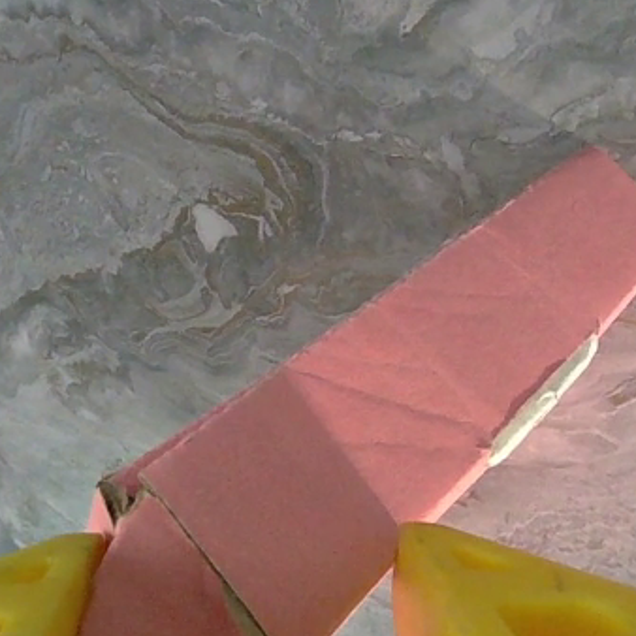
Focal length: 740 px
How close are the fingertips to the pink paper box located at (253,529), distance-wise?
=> 0.3 in
